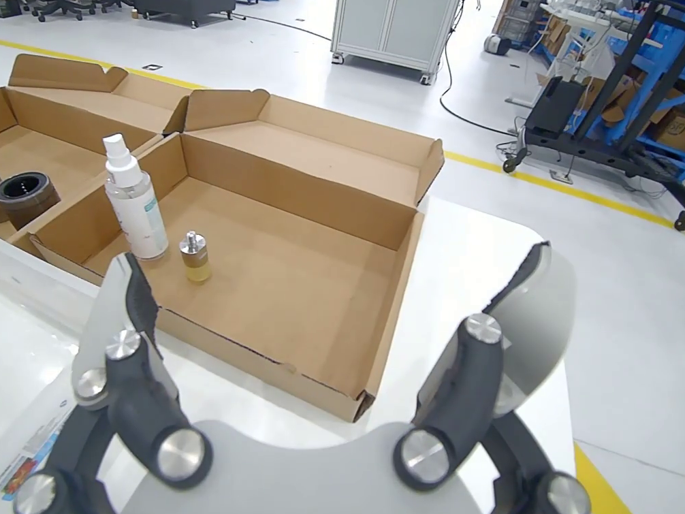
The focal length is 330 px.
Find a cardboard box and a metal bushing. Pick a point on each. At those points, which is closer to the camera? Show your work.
Cardboard box: pixel (303, 201), depth: about 41.3 cm
Metal bushing: pixel (24, 196), depth: about 31.1 cm
Depths: 31.1 < 41.3
Answer: metal bushing
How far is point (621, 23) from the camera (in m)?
1.50
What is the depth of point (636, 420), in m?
0.83
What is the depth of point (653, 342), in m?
1.01
